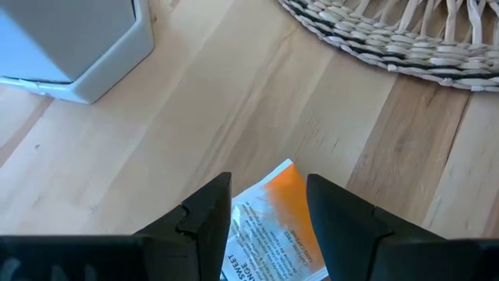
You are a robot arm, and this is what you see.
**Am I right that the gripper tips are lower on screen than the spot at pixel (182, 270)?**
Nope

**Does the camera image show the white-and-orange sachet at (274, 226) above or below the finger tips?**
Below

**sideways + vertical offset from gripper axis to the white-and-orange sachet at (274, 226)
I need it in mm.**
3 right and 39 down

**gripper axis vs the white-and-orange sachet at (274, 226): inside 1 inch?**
Nope

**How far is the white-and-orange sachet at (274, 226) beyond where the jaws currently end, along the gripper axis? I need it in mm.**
23

